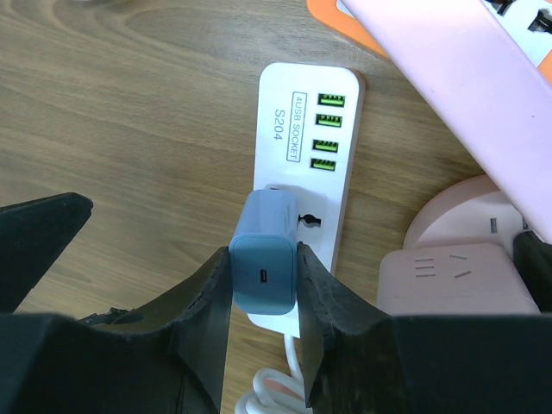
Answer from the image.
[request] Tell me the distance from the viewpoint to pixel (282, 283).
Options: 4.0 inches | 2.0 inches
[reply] 4.0 inches
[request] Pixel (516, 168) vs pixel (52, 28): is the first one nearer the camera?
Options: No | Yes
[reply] Yes
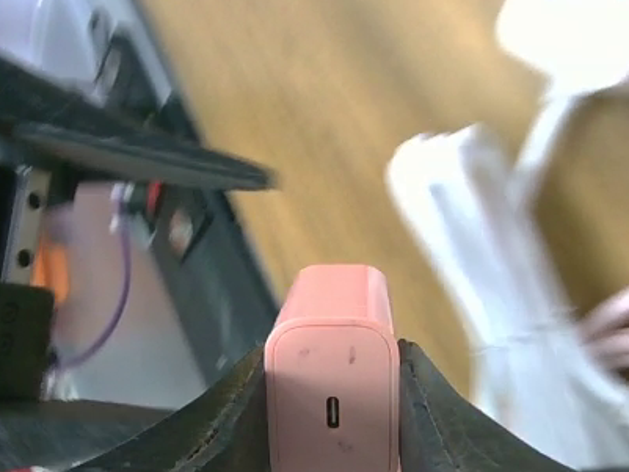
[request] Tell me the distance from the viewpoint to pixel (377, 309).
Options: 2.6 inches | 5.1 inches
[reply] 5.1 inches
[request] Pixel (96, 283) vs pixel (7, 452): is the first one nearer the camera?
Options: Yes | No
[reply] No
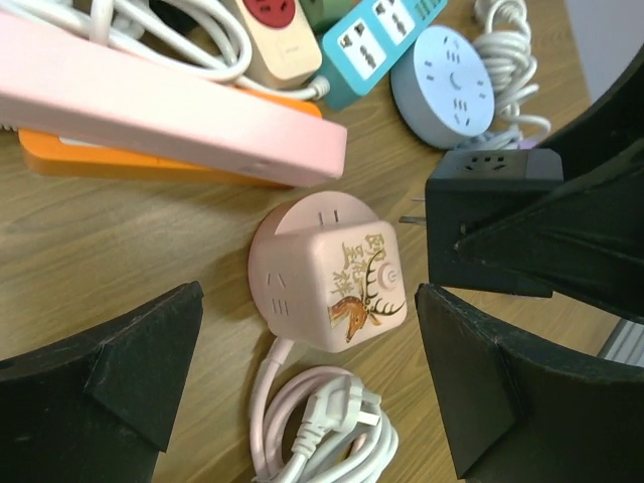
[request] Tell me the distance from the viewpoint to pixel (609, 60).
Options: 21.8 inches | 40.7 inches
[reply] 21.8 inches
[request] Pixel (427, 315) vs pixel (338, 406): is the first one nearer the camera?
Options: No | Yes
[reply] Yes
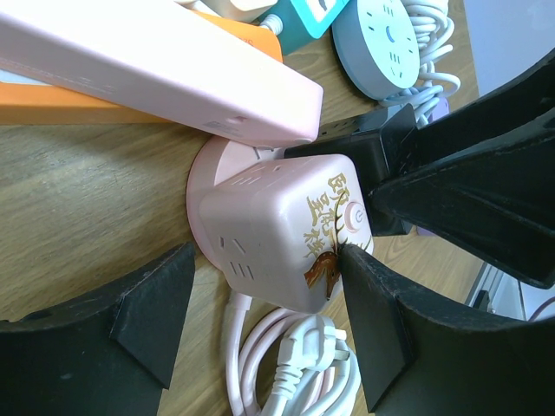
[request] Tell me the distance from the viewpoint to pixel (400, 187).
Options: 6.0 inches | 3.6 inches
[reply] 6.0 inches
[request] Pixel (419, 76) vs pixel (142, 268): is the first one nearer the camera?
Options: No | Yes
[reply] No
